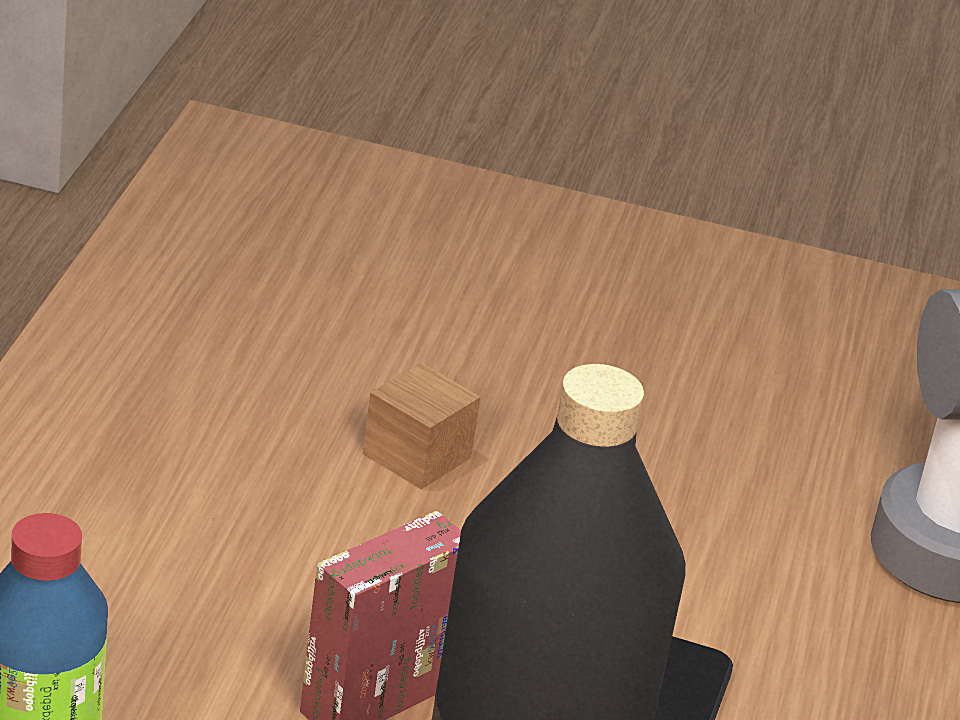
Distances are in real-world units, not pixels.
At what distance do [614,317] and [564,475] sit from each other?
612mm

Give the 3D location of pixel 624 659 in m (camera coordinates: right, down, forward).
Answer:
(0.055, 0.113, 1.027)

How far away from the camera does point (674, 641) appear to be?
53.62 inches

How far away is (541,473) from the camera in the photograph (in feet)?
3.323

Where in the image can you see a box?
(380, 623)

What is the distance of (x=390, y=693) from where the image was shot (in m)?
1.290

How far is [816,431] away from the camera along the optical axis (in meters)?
1.543

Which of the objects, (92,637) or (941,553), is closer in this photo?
(92,637)

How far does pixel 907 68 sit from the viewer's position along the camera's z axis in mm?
3761

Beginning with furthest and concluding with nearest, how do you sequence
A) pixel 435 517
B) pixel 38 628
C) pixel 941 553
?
pixel 941 553 > pixel 435 517 > pixel 38 628

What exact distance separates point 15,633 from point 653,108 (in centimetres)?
248.5

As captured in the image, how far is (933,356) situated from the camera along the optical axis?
1389 millimetres

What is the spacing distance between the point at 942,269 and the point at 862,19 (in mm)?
653

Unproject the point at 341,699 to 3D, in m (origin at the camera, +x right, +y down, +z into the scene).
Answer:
(-0.064, 0.158, 1.265)

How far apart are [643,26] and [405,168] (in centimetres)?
208.7

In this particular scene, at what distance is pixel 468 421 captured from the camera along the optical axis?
1458 mm

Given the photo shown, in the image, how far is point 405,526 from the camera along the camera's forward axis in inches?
50.16

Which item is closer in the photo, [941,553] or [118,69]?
[941,553]
